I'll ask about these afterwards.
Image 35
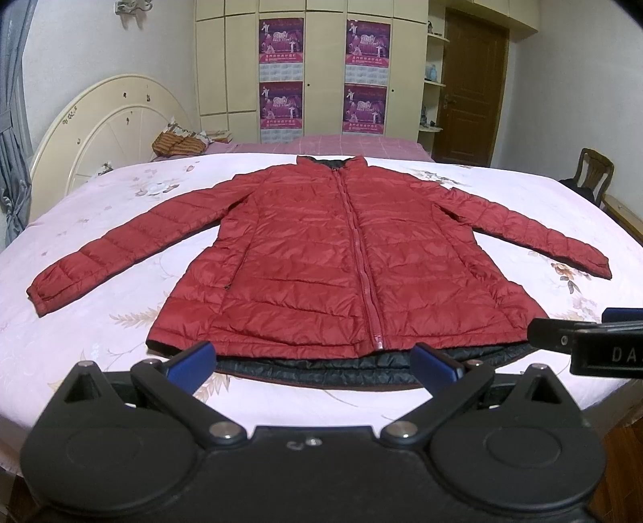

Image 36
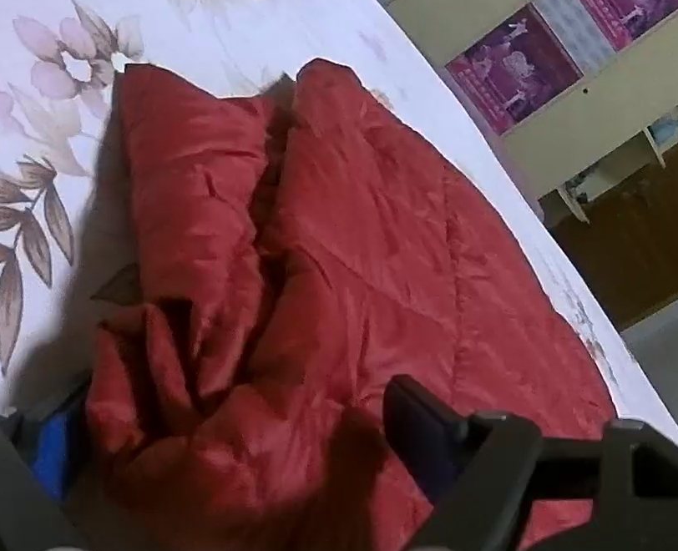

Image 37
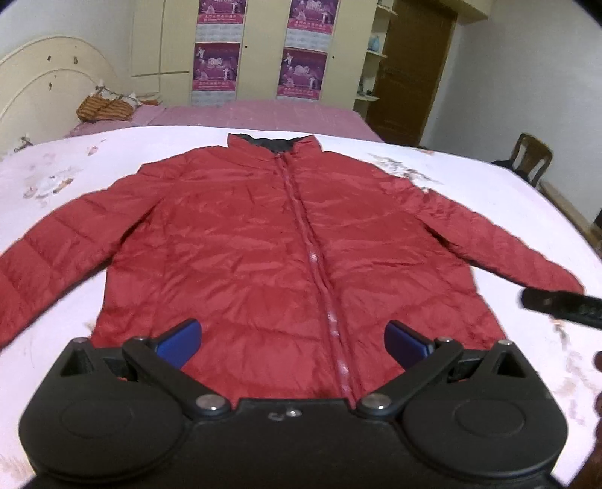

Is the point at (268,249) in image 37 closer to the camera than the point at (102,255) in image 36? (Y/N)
N
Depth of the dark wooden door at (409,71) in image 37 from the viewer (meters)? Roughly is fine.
roughly 2.6 m
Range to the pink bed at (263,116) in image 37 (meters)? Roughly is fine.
roughly 1.5 m
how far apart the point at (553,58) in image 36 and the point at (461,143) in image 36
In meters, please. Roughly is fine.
roughly 2.1 m
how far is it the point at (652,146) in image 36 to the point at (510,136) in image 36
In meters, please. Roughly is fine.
roughly 0.8 m
